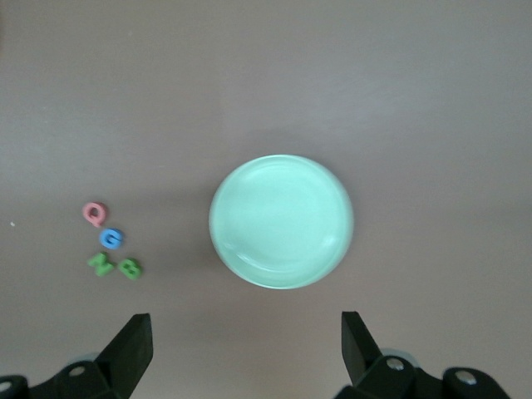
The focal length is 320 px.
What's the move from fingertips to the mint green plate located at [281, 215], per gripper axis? 3 centimetres right, 0 centimetres up, 32 centimetres forward.
